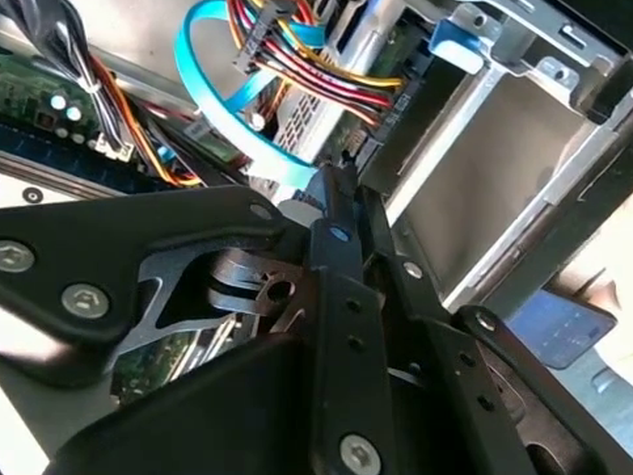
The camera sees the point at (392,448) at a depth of 0.067 m.
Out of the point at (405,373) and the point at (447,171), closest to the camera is the point at (405,373).
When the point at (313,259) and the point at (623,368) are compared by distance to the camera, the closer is the point at (313,259).
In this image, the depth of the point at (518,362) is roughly 0.109 m.
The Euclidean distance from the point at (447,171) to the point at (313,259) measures 0.193 m.
